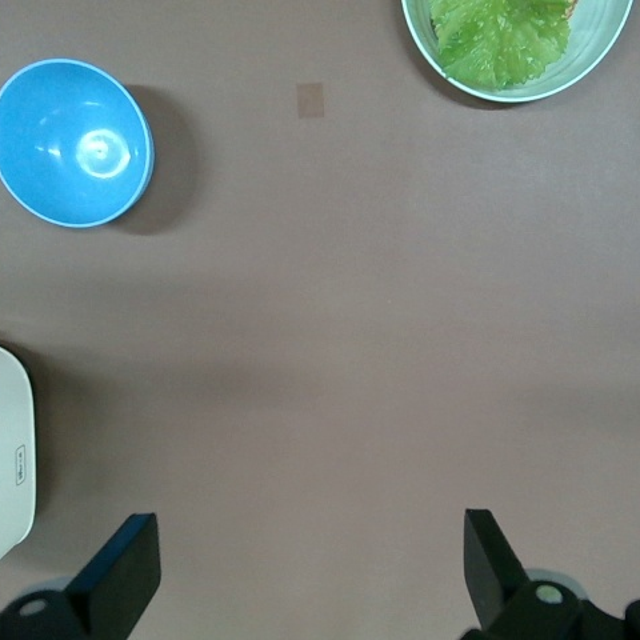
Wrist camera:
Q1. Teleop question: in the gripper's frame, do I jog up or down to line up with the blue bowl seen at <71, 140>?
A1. Up

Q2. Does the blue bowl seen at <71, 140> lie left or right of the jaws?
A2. Left

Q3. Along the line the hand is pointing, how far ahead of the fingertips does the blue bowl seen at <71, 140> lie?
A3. 32.1 centimeters

